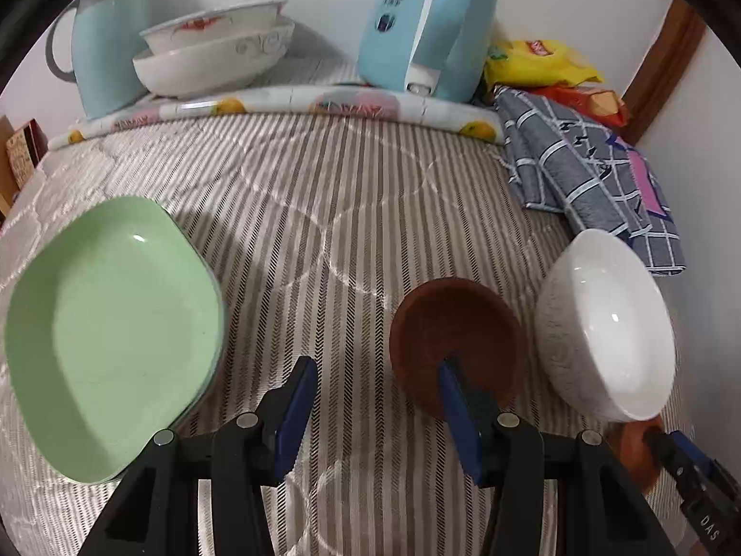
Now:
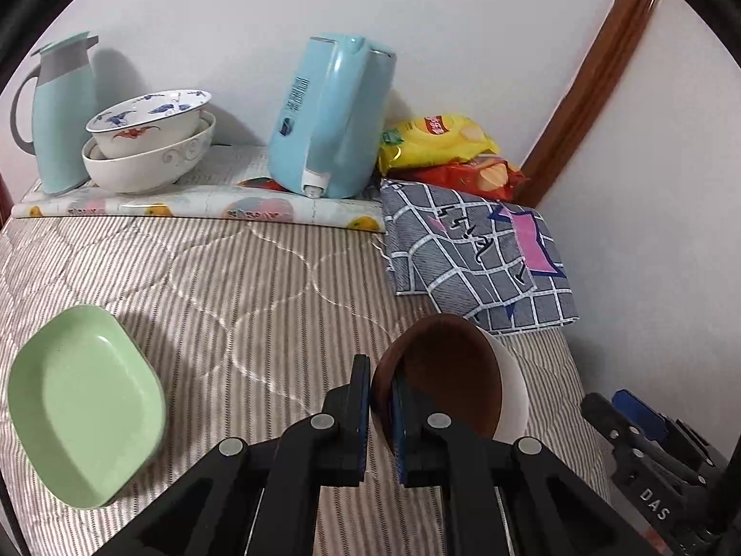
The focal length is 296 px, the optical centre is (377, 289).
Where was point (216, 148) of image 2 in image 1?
[291, 60]
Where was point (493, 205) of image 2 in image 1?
[608, 131]
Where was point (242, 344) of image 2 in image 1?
[344, 245]
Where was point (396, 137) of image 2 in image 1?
[500, 53]
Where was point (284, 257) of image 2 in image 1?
[391, 153]
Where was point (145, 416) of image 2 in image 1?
[191, 342]
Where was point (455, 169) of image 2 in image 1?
[563, 92]
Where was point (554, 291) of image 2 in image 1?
[665, 235]
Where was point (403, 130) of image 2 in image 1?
[505, 49]
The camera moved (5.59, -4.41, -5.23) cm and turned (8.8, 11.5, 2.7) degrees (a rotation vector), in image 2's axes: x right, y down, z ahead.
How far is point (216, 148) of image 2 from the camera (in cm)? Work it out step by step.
Match in image 1: (291, 60)
Lens distortion: too large to triangulate
Depth ≈ 37.4 cm
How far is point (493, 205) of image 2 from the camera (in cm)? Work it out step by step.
Match in image 1: (608, 131)
Lens distortion: too large to triangulate
Depth ≈ 34.6 cm
